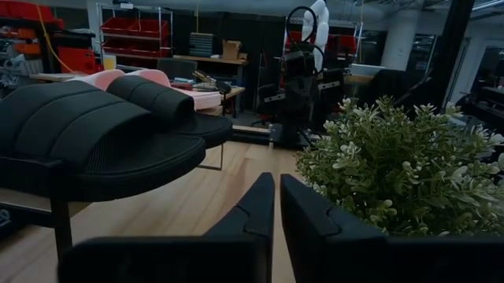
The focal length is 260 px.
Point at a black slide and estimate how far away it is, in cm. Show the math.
Location: (170, 104)
Edges: (119, 78), (225, 141)
Apparent size = √((225 − 119)² + (141 − 78)²) = 123 px
Actual size ≈ 13.4 cm
Depth = focal length × actual size ÷ apparent size = 260 × 13.4 ÷ 123 = 28.3 cm
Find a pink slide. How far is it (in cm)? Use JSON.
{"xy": [207, 99], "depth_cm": 44.4}
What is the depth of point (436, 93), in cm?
67.2
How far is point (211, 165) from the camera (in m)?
0.602
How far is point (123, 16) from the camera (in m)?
4.794
